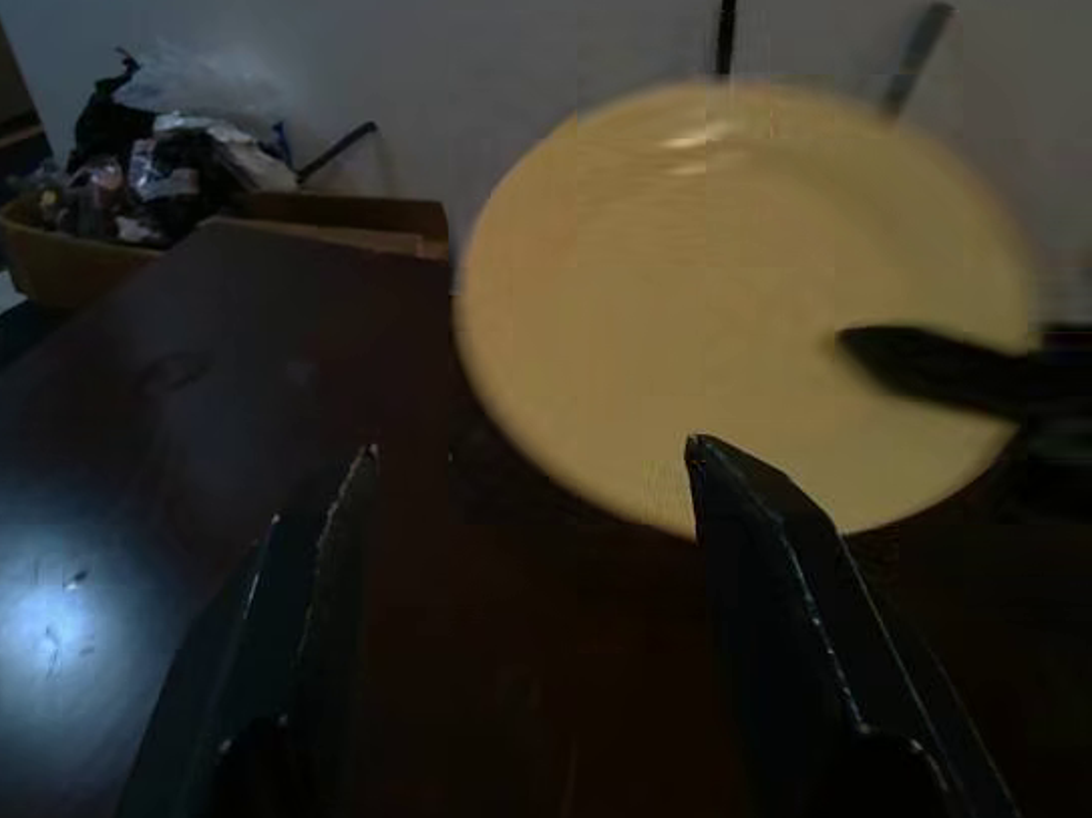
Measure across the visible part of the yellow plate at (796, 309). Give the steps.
Actual size ≈ 20.4 cm
Edges: (455, 309), (1038, 309)
Apparent size = 1038 - 455 = 583 px
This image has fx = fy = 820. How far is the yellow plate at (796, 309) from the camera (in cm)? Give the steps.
Depth = focal length * actual size / apparent size = 820 * 20.4 / 583 = 28.7 cm
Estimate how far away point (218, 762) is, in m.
0.062
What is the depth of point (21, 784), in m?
0.301
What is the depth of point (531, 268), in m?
0.313
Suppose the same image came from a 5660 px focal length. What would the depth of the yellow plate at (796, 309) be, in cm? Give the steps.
Depth = focal length * actual size / apparent size = 5660 * 20.4 / 583 = 198.1 cm
